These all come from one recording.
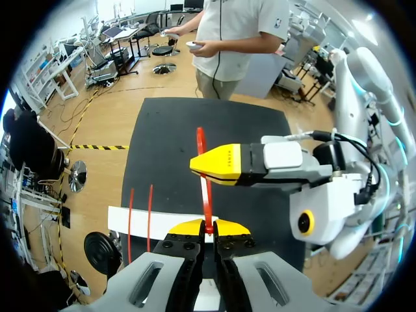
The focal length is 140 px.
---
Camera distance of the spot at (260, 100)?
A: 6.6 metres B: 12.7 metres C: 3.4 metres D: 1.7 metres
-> D
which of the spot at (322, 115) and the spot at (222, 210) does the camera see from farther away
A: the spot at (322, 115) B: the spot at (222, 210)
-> A
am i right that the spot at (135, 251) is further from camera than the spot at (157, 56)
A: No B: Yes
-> A
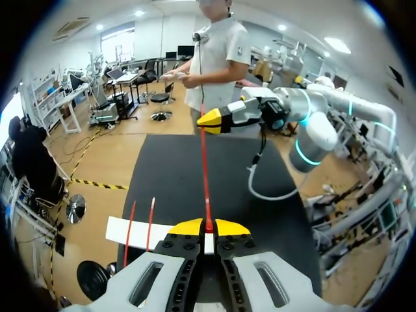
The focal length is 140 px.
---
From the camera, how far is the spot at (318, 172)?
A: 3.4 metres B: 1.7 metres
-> B
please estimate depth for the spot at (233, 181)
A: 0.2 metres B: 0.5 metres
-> B
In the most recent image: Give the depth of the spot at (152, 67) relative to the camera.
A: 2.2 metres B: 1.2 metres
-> A
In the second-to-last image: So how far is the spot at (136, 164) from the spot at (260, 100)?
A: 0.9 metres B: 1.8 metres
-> B
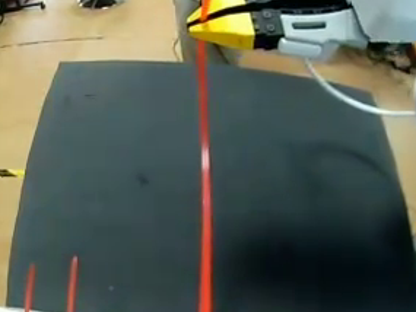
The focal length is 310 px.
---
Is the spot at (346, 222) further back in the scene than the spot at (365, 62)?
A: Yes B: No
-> B
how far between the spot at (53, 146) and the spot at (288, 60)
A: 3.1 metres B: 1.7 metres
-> B
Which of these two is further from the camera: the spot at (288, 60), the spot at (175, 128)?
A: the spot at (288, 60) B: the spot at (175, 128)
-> A
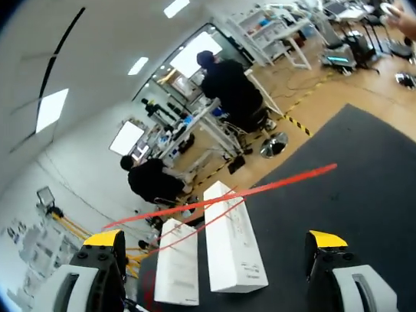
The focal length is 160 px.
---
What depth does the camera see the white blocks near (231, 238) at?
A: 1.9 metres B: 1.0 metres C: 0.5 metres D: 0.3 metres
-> D
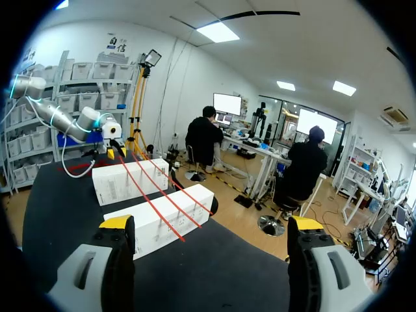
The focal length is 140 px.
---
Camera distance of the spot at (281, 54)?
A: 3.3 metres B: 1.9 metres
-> B
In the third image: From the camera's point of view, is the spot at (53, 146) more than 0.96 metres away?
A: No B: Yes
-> A
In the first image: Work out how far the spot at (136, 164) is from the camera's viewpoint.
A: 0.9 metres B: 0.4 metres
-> B
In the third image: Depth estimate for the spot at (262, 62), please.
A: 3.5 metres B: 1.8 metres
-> B
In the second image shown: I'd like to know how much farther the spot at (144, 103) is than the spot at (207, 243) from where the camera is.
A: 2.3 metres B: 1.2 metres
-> A
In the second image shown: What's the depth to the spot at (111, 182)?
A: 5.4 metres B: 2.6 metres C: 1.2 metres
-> C
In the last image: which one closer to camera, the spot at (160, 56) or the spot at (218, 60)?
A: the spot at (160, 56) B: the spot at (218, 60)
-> A
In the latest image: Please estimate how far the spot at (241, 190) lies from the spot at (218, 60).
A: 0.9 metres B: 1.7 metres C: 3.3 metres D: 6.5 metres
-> C
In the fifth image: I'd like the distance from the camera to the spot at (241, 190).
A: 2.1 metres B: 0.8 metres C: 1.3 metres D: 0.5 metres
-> A
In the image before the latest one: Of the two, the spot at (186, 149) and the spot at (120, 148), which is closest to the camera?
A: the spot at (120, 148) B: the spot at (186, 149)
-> A
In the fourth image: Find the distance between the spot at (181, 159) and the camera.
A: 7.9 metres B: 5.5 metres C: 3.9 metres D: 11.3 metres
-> C
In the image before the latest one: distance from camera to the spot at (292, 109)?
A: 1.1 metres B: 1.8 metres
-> B
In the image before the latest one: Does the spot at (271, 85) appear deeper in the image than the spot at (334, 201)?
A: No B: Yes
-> B
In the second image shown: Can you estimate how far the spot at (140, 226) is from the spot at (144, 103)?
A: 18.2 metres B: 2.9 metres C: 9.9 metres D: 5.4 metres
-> B
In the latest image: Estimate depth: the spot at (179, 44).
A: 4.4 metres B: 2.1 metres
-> B
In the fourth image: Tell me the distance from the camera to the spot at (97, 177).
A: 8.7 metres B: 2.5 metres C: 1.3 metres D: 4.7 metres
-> B
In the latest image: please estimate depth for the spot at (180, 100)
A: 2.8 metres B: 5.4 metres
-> A
